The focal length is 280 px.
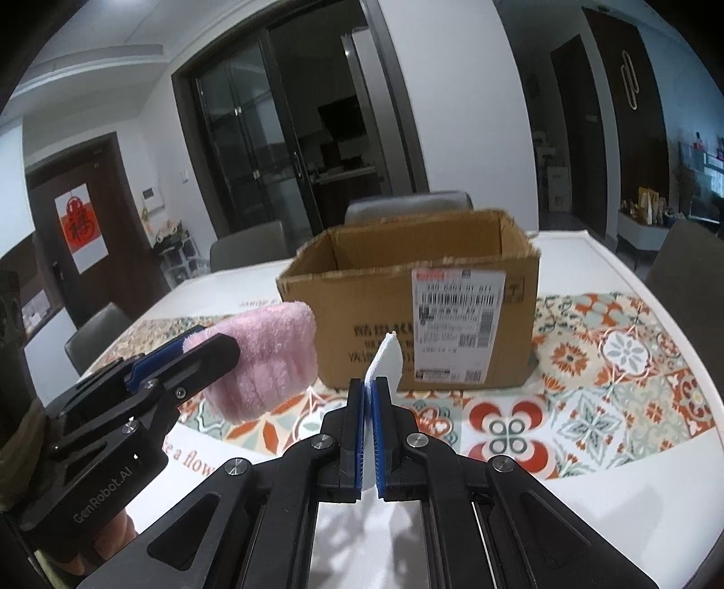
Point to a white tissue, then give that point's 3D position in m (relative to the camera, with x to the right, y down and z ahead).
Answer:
[386,362], at (0.010, 0.025, 0.138)

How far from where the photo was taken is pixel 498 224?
0.29 metres

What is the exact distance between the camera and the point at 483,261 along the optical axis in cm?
18.9

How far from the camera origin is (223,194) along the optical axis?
173.9 cm

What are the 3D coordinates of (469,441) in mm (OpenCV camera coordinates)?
(95, 118, 223)

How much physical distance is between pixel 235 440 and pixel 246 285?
52.7 cm

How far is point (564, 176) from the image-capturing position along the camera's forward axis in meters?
2.39

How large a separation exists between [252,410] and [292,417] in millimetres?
181

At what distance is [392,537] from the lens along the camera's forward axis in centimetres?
16.6

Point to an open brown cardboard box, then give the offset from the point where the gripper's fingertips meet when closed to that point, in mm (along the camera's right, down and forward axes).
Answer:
(362, 327), offset (-5, -23, 122)

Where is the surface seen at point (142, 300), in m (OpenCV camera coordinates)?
(-1.765, -0.092, 1.684)

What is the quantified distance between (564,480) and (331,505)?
203 millimetres

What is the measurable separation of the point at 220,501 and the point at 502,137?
4.958ft

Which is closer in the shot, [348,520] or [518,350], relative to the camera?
[348,520]

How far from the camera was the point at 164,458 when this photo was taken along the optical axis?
0.06 metres

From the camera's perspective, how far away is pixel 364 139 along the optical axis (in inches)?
120.00

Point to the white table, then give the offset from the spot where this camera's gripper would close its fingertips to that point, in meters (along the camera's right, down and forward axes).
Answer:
(602,254), offset (0.495, -0.157, 0.289)

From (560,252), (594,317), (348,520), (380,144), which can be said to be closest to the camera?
(348,520)

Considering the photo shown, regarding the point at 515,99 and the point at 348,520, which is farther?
the point at 515,99

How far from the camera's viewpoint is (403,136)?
1.21 meters
